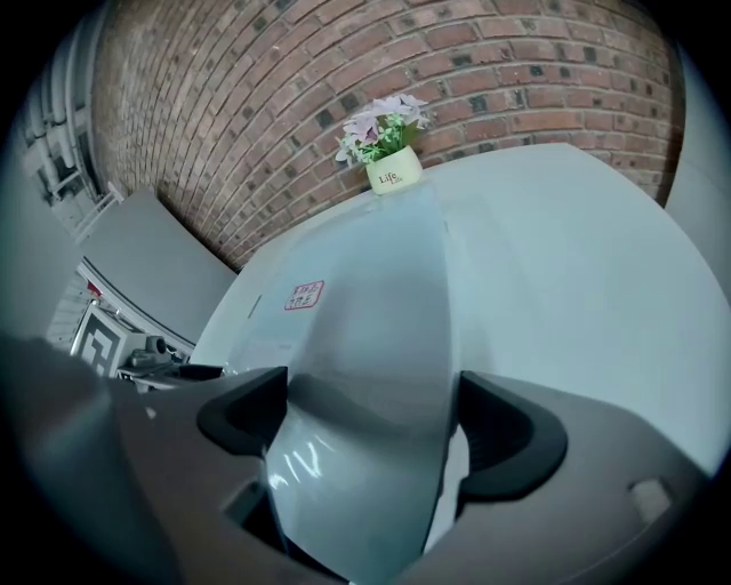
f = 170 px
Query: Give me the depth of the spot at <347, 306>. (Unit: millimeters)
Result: 123 millimeters from the camera.
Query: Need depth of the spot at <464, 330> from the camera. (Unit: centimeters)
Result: That's 12.9 centimeters.
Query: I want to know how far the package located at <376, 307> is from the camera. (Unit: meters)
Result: The depth is 0.113 meters.
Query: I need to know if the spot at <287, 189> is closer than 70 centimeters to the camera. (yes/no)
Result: Yes
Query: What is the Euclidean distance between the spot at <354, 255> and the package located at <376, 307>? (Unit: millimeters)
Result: That's roughly 58 millimeters.
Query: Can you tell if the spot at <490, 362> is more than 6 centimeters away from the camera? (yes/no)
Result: Yes
